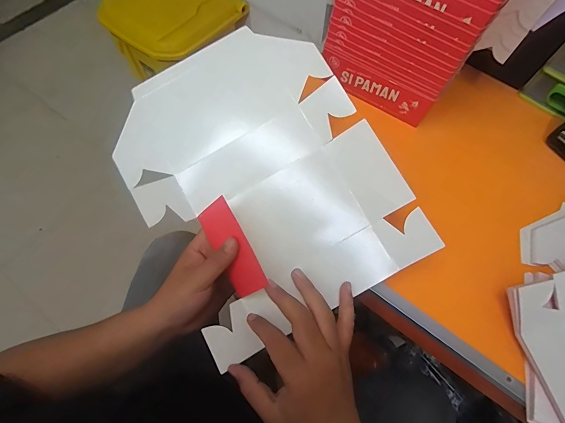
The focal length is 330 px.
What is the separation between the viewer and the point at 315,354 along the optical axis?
31.2cm

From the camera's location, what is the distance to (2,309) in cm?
139.6

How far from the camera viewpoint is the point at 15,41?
1.928 meters

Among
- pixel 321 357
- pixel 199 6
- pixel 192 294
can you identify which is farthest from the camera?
pixel 199 6

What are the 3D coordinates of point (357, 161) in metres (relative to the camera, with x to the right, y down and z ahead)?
(0.087, -0.059, 0.384)

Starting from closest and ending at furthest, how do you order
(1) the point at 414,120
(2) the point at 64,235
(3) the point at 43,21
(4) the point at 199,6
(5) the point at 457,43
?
(5) the point at 457,43 < (1) the point at 414,120 < (4) the point at 199,6 < (2) the point at 64,235 < (3) the point at 43,21

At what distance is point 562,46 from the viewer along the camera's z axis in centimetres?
47.9

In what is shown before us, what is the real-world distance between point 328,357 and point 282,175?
0.203m

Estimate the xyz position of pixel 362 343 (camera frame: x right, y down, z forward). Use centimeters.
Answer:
(25.7, 42.4, 106.0)

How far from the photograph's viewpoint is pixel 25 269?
1409mm

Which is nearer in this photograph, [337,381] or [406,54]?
[337,381]

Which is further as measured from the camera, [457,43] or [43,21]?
[43,21]

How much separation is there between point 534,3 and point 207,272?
0.512 meters

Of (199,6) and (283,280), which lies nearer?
(283,280)

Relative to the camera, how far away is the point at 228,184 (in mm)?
400

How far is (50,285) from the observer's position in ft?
4.860

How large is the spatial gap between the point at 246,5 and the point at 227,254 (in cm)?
110.2

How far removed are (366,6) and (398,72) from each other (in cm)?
9.4

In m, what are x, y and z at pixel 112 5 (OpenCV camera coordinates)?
(-0.582, -0.707, 1.131)

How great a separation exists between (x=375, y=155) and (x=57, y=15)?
2480 millimetres

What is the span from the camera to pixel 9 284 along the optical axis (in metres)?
1.388

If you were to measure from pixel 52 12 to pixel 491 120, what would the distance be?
2.508 m

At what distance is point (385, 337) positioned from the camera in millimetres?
1036
